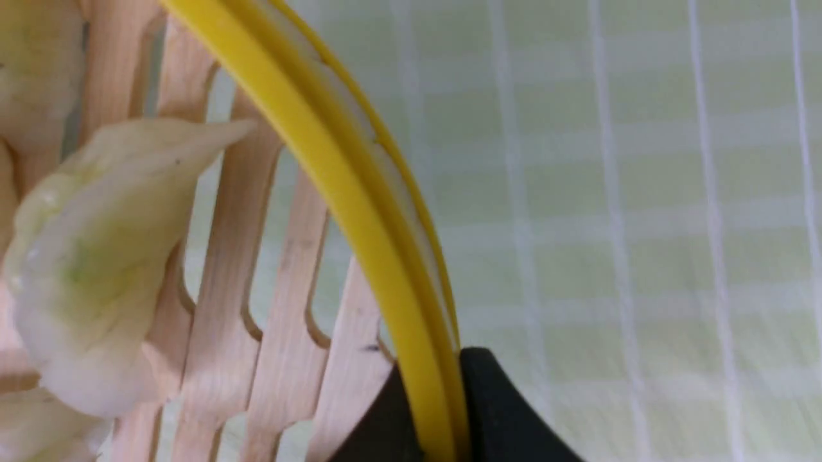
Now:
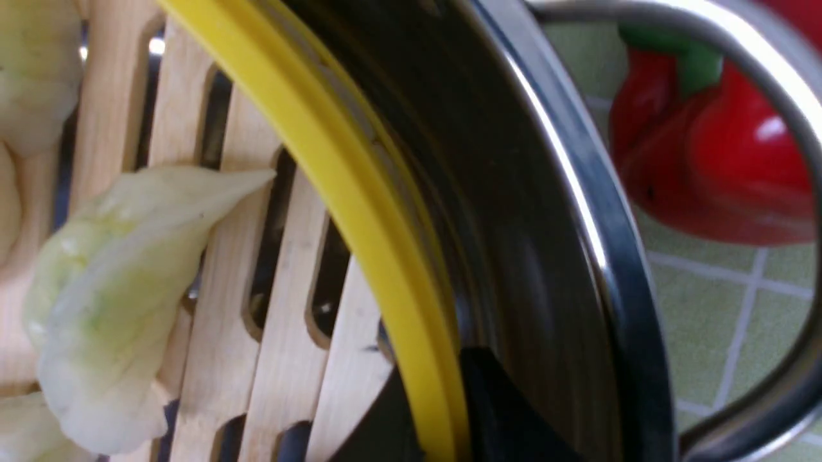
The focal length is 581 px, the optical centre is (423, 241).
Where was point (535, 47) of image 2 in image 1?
out of view
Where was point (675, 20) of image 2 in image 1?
out of view
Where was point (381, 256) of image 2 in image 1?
moved
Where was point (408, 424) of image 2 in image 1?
on the gripper
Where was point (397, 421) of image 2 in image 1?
on the gripper
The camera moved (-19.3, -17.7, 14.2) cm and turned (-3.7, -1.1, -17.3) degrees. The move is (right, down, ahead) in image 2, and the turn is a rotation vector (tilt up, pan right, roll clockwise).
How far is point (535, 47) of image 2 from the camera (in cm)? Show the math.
Match in image 1: out of view, so can't triangulate
Depth by eye ≈ 8.6 cm
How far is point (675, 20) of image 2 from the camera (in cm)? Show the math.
Match in image 1: out of view, so can't triangulate
Depth by eye ≈ 8.0 cm
